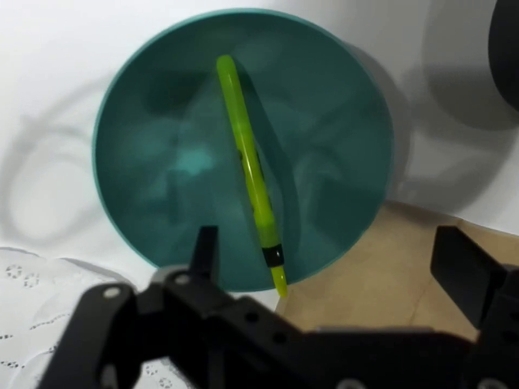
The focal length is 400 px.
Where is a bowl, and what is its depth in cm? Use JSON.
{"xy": [166, 155], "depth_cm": 27.2}
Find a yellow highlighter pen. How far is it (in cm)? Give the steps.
Location: (265, 220)
Opposite edges: (222, 55), (284, 296)
Apparent size = √((284 - 222)² + (296 - 55)²) = 249 px
Real size ≈ 16.2 cm
Distance = focal length × real size / apparent size = 400 × 16.2 / 249 = 26.0 cm
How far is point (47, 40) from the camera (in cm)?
23.9
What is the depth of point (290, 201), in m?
0.304
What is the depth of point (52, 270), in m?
0.314
